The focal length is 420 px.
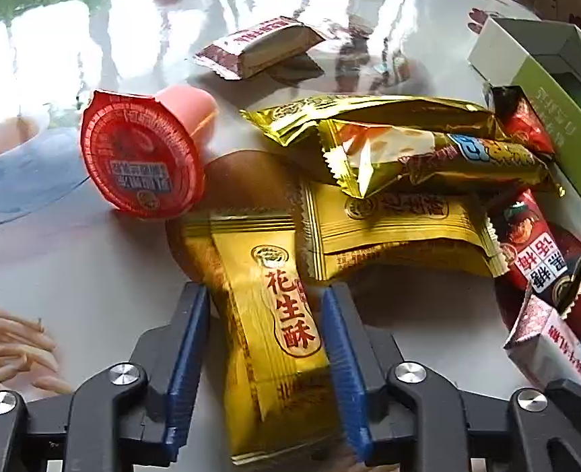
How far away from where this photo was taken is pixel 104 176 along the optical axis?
0.13m

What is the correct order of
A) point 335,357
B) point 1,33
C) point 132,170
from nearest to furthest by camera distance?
point 335,357 → point 132,170 → point 1,33

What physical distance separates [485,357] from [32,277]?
165mm

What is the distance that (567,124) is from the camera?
0.628 ft

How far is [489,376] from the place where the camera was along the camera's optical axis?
13.7 cm

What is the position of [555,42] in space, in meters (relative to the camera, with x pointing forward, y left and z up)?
(0.272, -0.231, 0.155)

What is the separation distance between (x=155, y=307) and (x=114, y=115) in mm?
62

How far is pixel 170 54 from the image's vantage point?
190 millimetres

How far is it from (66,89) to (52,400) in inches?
5.87

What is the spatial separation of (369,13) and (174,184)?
0.683ft

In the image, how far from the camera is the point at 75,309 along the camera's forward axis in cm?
12.0

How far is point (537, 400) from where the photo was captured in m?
0.07

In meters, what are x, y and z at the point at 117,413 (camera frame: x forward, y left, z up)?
(0.069, 0.032, -0.035)

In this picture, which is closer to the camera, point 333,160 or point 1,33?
point 333,160

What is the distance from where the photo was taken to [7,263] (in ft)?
0.40

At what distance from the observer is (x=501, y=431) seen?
0.232ft

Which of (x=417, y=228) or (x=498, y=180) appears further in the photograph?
(x=498, y=180)

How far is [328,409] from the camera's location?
0.11m

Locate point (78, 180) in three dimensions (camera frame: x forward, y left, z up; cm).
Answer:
(14.3, 8.1, 2.0)

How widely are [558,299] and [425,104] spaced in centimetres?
10.0

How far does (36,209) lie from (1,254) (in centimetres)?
2.3

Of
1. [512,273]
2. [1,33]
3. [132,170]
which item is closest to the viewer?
[132,170]
